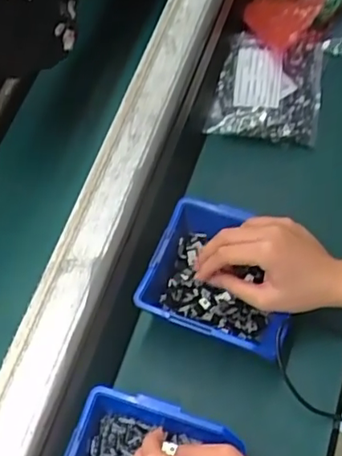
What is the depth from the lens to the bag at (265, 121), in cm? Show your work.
Edges: (217, 82), (321, 96)
True size parallel to the image plane: about 11.7 cm
Size in the image = sqrt((321 - 217)^2 + (96 - 82)^2) = 105 px
Focal length: about 590 px
Depth = focal length * true size / size in the image = 590 * 11.7 / 105 = 65.7 cm
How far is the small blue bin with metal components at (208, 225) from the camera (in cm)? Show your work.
Edges: (144, 274), (288, 329)
True size parallel to the image plane: about 14.2 cm
Size in the image = sqrt((288 - 144)^2 + (329 - 274)^2) = 154 px
Depth = focal length * true size / size in the image = 590 * 14.2 / 154 = 54.4 cm
